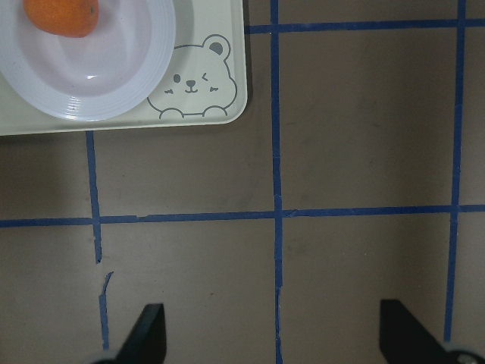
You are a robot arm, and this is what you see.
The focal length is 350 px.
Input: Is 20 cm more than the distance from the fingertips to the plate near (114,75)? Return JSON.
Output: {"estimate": false}
